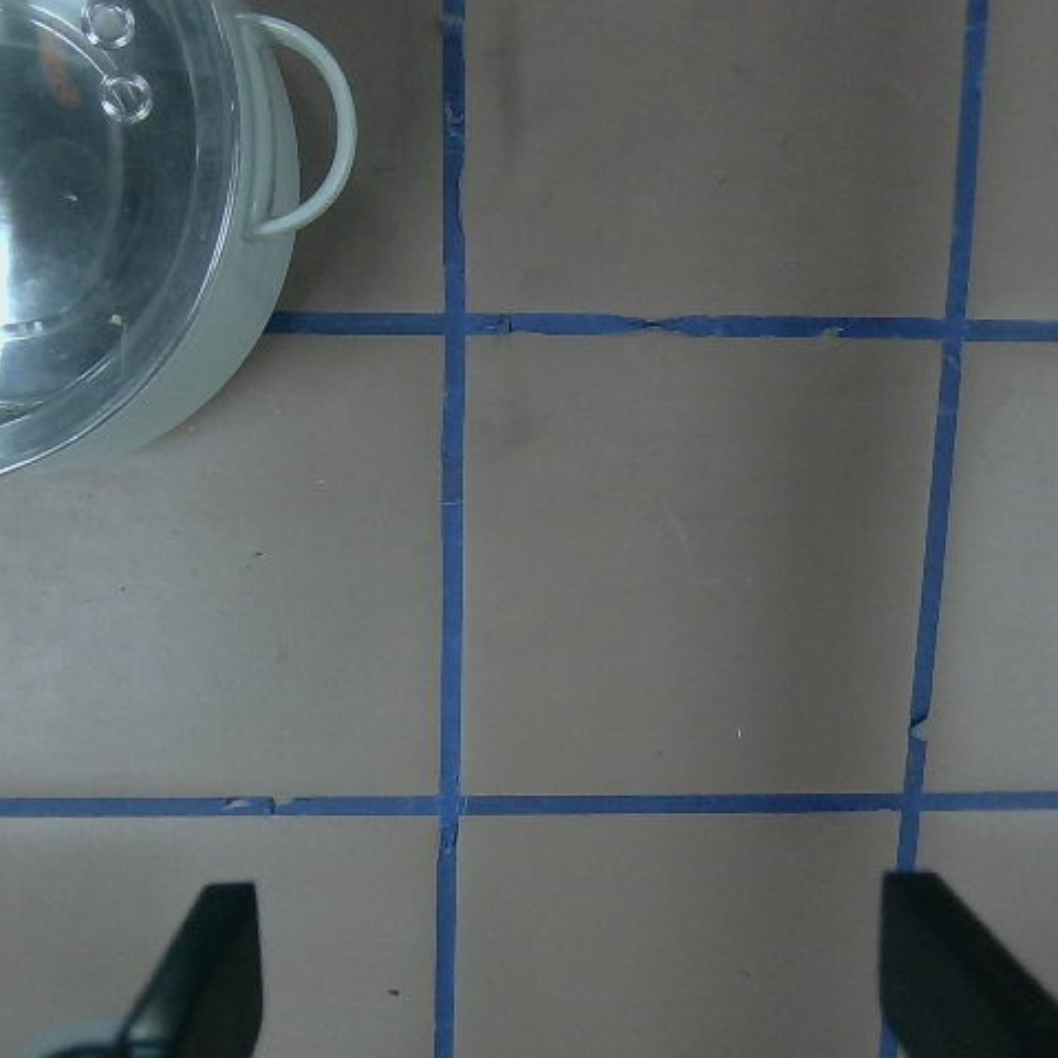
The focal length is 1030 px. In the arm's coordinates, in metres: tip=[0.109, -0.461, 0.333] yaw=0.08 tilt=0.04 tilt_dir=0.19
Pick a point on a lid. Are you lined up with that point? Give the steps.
Lid: at (9, 170)
Going straight down, the gripper lands at: (489, 574)
Offset right in the picture ~ -0.194 m
Offset up in the picture ~ 0.180 m
Picture right, in the arm's axes = (cos(yaw), sin(yaw)) = (cos(0.08), sin(0.08)) = (0.997, 0.080)
Picture up, in the arm's axes = (-sin(yaw), cos(yaw)) = (-0.080, 0.997)
Move = offset right * picture right + offset up * picture up = -0.194 * (0.997, 0.080) + 0.180 * (-0.080, 0.997) = (-0.208, 0.164) m
Target = tip + move = (0.109, -0.461) + (-0.208, 0.164) = (-0.099, -0.297) m
Distance to move = sqrt((-0.208)**2 + 0.164**2) = 0.265 m
Lined up (within 0.02 m)? 0.265 >= 0.02, so no
